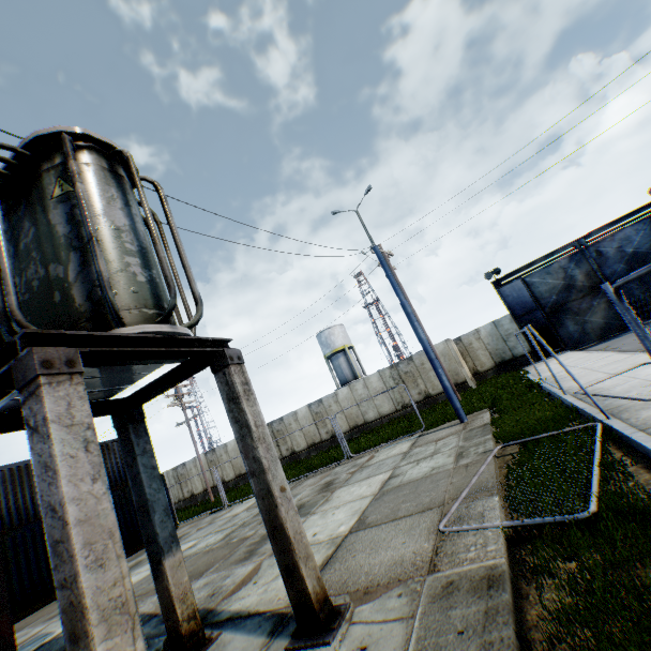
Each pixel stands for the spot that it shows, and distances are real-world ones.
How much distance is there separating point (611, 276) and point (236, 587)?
25787 millimetres

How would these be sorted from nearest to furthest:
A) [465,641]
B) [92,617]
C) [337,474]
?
[92,617] → [465,641] → [337,474]

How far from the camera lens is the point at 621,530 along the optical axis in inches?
125

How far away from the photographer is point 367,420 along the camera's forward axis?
23.7m

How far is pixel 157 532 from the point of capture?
4.89m

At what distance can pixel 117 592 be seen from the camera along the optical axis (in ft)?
7.80

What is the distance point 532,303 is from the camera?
75.0ft

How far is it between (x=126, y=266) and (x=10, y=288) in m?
1.05

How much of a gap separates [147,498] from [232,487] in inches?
956

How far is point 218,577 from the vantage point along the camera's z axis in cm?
731

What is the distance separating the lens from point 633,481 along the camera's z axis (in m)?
4.10

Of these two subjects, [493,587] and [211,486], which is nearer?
[493,587]

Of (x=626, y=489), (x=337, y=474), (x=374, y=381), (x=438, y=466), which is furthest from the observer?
(x=374, y=381)

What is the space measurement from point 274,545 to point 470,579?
2190mm

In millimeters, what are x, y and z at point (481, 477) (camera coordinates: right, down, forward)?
(2917, 2840, 6407)

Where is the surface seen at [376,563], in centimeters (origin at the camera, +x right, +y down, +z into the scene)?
(72, 338, 486)

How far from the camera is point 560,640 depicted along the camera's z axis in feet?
8.77

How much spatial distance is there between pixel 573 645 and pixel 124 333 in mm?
4661

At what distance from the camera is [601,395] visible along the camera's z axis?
320 inches

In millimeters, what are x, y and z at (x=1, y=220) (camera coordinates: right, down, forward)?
(-3258, -1058, 3456)

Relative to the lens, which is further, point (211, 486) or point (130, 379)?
point (211, 486)

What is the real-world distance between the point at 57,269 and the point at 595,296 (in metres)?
26.8

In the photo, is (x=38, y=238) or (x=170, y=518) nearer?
(x=38, y=238)
